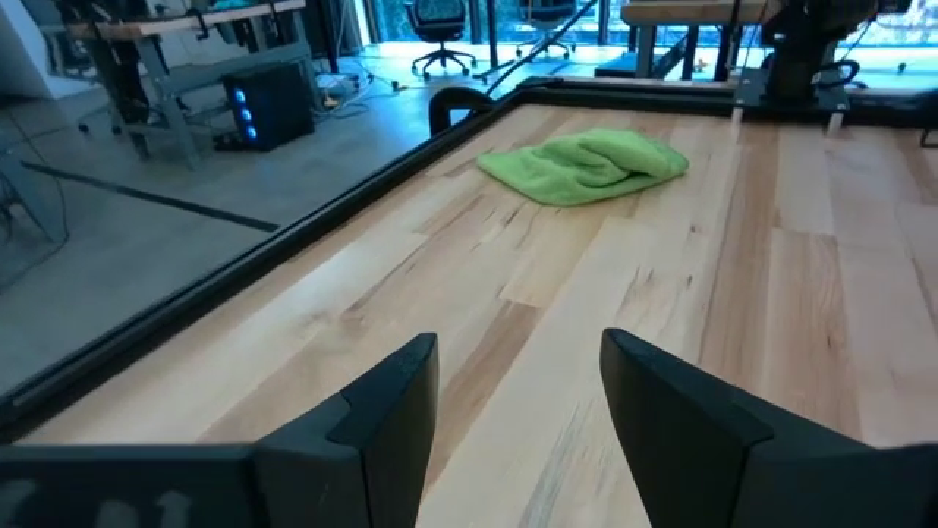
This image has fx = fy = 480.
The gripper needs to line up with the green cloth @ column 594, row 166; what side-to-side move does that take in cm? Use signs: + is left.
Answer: -10.1
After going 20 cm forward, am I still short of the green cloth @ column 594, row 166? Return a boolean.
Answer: true
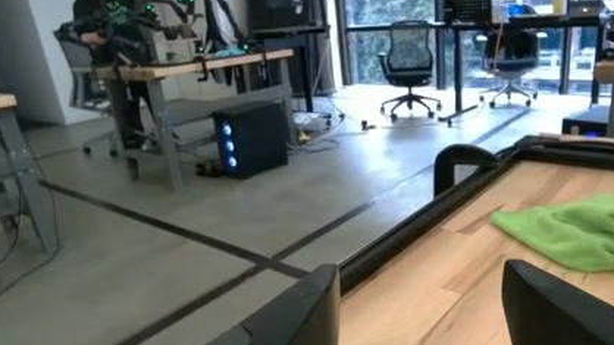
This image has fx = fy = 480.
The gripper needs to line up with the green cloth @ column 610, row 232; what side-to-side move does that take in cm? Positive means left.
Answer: -21.7
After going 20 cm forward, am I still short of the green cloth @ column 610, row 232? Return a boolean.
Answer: true
